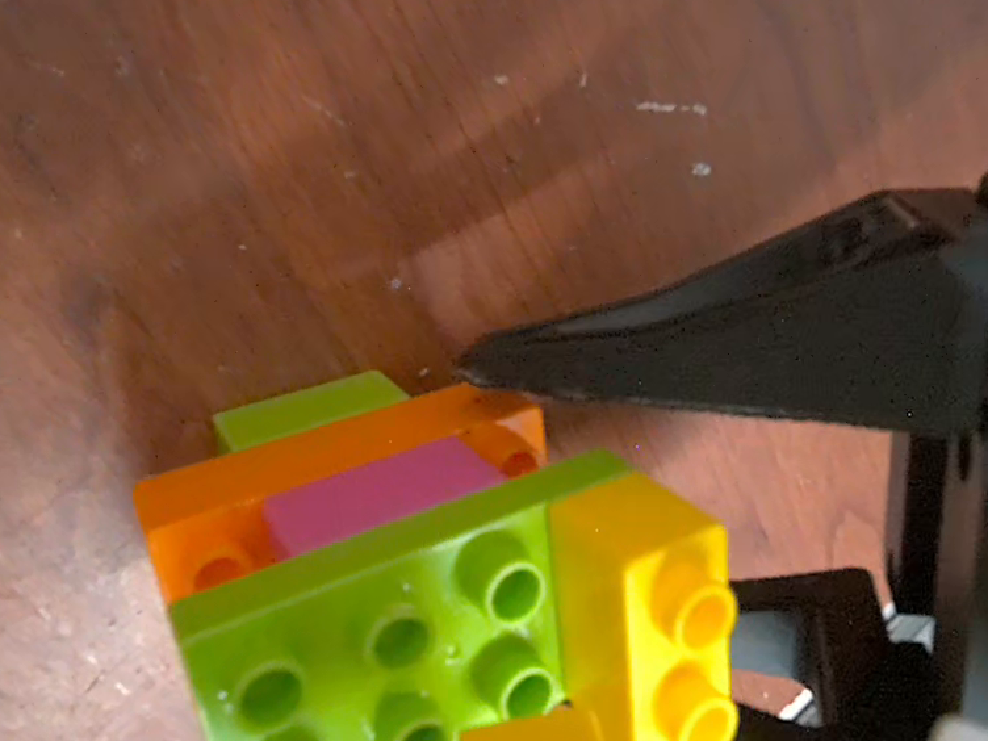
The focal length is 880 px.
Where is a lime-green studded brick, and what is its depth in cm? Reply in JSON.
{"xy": [361, 392], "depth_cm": 16.4}
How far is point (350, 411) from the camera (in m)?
0.16
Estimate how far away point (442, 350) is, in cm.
17.9
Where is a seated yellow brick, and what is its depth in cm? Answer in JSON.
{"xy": [649, 611], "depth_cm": 11.4}
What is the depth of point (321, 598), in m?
0.11
